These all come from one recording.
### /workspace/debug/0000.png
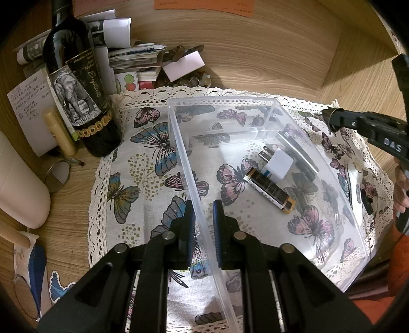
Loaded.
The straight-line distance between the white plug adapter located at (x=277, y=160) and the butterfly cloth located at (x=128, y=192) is 19.5 cm.
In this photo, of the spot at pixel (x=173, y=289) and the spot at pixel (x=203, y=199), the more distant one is the spot at pixel (x=203, y=199).
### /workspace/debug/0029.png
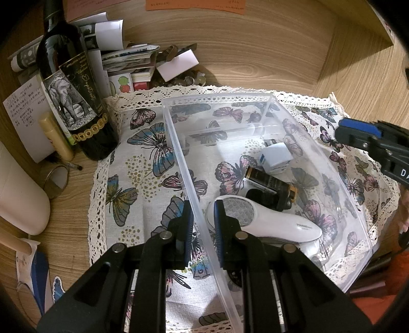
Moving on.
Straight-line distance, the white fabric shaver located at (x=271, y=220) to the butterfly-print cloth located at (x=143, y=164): 17.3 cm.
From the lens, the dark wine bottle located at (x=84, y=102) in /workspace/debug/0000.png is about 14.1 cm away.
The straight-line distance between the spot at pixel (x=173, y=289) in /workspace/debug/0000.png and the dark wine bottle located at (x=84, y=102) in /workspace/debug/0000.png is 23.5 cm.
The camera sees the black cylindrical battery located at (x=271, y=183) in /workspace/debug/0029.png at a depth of 18.6 cm.
